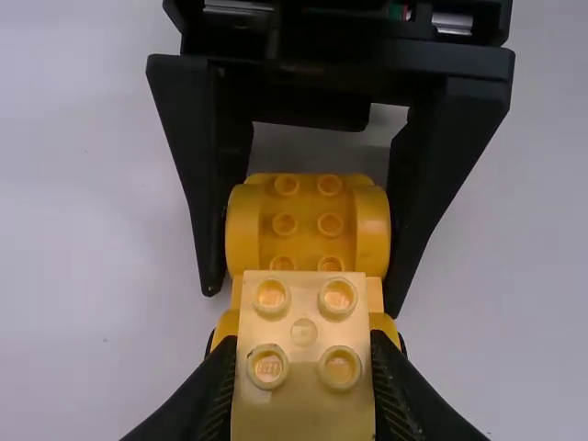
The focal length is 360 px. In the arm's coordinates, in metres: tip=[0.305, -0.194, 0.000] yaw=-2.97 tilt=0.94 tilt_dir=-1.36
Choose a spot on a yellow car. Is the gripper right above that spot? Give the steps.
Yellow car: at (307, 221)
Going straight down, the gripper lands at: (303, 354)
Offset right in the image ≈ 0.001 m
Offset up in the image ≈ 0.047 m
Image right, in the arm's axes = (cos(yaw), sin(yaw)) = (cos(-2.97), sin(-2.97)) = (-0.985, -0.171)
Image up, in the arm's axes = (-sin(yaw), cos(yaw)) = (0.171, -0.985)
Move = offset right · image right + offset up · image up = 0.001 · (-0.985, -0.171) + 0.047 · (0.171, -0.985) = (0.007, -0.046) m
Goal = tip + move = (0.305, -0.194) + (0.007, -0.046) = (0.312, -0.240) m
Distance to move = √(0.007² + (-0.046)²) = 0.047 m
Lined up (within 0.02 m)? 0.047 ≥ 0.02, so no
